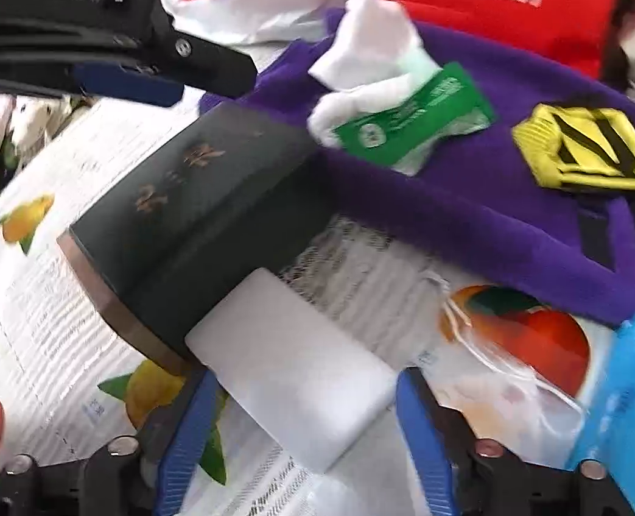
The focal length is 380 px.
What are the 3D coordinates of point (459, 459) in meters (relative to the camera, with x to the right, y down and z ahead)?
(0.032, 0.045, 0.071)

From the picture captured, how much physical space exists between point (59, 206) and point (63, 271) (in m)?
0.082

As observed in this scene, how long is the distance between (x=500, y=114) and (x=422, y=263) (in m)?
0.157

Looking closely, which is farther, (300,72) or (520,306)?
(300,72)

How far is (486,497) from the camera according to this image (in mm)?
60

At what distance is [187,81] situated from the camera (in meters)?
0.114

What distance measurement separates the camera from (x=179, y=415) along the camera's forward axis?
86 mm

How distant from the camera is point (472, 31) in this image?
0.284 meters

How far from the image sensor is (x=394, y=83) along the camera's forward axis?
0.236 meters

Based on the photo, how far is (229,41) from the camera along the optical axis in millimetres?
376

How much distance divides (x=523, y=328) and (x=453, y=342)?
38 millimetres

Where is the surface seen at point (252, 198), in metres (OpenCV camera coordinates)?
(-0.026, -0.024, 0.152)

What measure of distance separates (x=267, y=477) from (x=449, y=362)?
0.096 meters

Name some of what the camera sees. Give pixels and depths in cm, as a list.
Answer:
- white foam block (299,376): 13.7 cm

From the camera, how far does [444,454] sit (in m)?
0.074

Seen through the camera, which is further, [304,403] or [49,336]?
[49,336]

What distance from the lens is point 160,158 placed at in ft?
0.567

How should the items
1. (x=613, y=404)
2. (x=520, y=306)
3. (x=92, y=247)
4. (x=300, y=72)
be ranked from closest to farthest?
(x=613, y=404) < (x=92, y=247) < (x=520, y=306) < (x=300, y=72)
